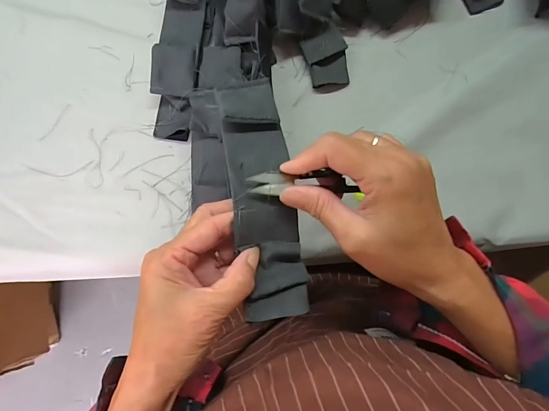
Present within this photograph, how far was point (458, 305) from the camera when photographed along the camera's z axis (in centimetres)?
21.3

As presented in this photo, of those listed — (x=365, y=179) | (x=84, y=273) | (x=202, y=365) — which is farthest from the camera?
(x=84, y=273)

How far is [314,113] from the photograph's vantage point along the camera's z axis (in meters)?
0.384

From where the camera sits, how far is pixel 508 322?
216mm

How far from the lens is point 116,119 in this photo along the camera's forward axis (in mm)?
381

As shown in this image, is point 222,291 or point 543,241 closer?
point 222,291

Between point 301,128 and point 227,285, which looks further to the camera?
point 301,128

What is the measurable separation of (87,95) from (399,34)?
361 millimetres

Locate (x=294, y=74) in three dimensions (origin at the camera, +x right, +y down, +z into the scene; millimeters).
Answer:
(23, -148, 385)

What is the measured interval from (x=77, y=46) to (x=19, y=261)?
24.9 centimetres

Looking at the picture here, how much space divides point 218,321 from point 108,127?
0.914 feet

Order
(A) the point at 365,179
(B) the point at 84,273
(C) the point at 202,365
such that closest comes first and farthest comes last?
(A) the point at 365,179 → (C) the point at 202,365 → (B) the point at 84,273

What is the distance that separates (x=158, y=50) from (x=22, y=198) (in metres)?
0.213

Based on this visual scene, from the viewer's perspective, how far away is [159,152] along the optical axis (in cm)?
37.5

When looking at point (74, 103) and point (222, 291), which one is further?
point (74, 103)

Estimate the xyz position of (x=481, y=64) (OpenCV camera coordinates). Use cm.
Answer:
(23.6, -16.0, 38.9)

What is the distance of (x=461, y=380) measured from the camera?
7.58 inches

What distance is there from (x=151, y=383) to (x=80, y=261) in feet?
0.707

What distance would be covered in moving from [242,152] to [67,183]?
23.4 cm

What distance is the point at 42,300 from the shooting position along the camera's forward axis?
966 millimetres

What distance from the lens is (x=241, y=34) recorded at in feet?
1.184

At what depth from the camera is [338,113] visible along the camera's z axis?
15.15 inches

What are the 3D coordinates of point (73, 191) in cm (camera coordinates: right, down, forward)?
(-21.6, -1.5, 36.6)
